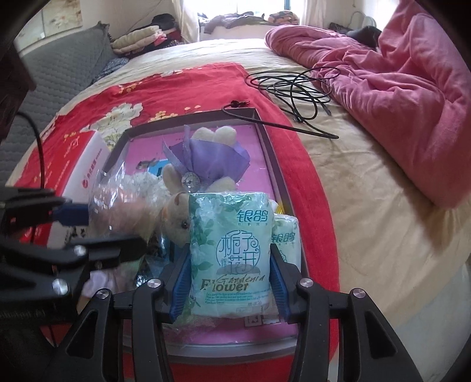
Looking at the tissue pack near 231,224, how wide is it?
Options: 2.1 cm | 4.5 cm
Answer:
4.5 cm
What's the depth to the tissue pack near 231,224?
Options: 27.8 cm | 10.1 cm | 6.1 cm | 16.8 cm
Answer:
10.1 cm
